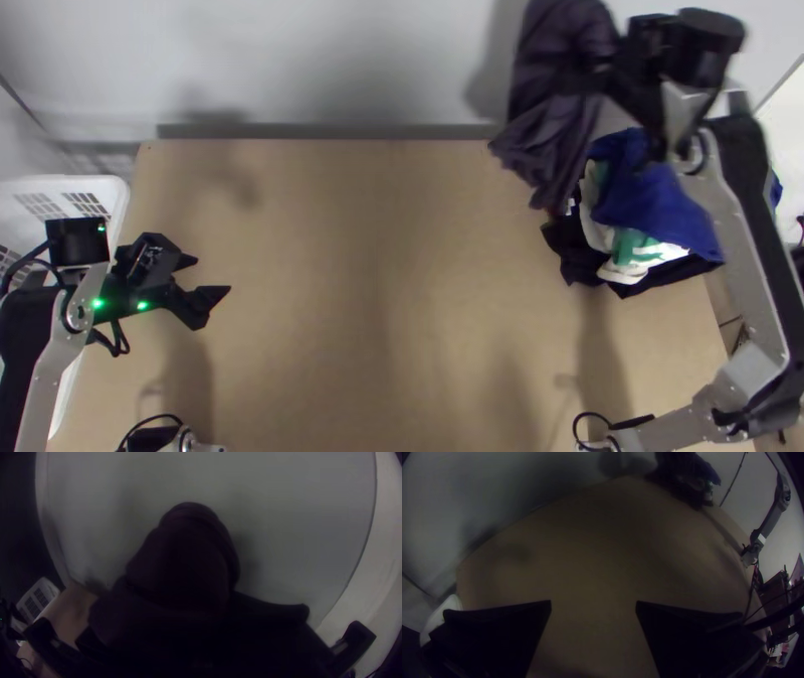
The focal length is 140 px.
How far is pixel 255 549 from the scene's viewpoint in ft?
1.41

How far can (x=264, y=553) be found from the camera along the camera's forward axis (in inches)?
16.91

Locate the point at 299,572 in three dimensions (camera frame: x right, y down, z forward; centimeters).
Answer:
(35.6, 9.2, 43.1)

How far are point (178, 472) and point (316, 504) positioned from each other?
42.9cm

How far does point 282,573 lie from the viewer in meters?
0.45

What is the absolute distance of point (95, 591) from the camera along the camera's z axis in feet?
2.04

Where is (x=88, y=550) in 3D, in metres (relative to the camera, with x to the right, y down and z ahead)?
(-0.623, 0.014, 0.615)

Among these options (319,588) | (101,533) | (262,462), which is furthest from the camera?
(101,533)

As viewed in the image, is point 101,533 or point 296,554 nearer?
point 296,554

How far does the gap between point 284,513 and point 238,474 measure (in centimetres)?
17.3

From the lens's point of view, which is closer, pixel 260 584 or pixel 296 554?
pixel 296 554

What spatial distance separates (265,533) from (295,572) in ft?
0.66

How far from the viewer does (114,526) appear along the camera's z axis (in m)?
0.50

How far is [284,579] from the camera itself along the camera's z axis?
0.46 metres

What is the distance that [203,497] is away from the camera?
1.294ft

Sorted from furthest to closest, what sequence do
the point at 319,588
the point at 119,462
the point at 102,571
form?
the point at 102,571
the point at 319,588
the point at 119,462

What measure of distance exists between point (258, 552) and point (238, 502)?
6.70 inches

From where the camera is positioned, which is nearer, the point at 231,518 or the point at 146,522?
the point at 231,518

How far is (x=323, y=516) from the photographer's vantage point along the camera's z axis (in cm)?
32.7

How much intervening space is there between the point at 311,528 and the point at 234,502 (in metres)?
0.27

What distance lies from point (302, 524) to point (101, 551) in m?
0.84

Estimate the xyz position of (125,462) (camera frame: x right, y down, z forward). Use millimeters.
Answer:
(-261, -296, 381)

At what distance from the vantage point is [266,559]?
0.44 metres
